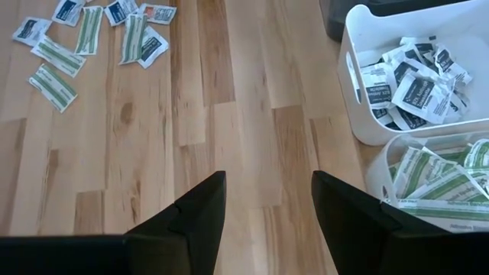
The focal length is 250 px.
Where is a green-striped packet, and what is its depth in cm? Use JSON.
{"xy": [58, 92], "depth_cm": 35.9}
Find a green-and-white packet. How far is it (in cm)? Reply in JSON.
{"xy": [459, 217], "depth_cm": 21.6}
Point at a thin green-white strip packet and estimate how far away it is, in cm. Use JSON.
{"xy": [87, 45], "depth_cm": 37.6}
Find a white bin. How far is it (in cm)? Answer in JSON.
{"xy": [455, 22], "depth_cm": 28.3}
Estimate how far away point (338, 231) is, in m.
0.081
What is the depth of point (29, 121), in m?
0.352
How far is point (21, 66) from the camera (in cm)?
38.1
